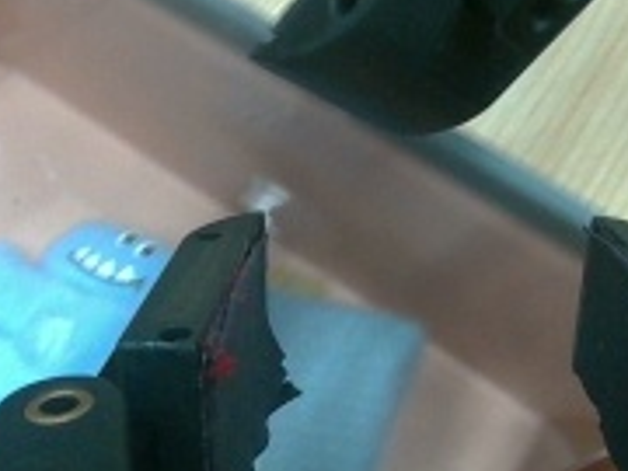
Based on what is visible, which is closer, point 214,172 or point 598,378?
point 598,378

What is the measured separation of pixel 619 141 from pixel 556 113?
0.022 meters

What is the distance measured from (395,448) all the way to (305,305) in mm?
48

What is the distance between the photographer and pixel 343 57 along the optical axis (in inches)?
3.13

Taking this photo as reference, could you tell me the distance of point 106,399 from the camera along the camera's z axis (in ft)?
0.237

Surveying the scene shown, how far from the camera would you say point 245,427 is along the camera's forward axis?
91 millimetres

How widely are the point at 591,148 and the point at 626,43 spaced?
46mm

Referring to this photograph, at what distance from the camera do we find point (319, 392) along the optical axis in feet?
0.568

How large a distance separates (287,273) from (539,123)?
0.322 feet

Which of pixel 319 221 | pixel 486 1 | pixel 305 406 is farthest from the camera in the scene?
pixel 319 221

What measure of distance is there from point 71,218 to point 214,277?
0.520 feet

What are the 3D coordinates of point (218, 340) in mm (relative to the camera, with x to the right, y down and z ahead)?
(-10, 11, 81)

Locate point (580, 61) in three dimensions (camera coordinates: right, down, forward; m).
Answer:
(0.092, -0.060, 0.258)

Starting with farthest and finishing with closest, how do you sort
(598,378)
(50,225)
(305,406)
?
1. (50,225)
2. (305,406)
3. (598,378)

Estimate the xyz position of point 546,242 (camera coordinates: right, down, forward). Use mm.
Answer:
(44, 1, 142)

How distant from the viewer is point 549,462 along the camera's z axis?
0.197 meters

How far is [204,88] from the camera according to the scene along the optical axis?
0.603 feet

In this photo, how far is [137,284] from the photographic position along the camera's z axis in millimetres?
202

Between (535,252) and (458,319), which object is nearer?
(535,252)

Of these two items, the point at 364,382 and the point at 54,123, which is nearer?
the point at 364,382

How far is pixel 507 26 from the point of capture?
0.237ft

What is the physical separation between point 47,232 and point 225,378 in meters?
0.167

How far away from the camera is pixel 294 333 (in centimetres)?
18.3
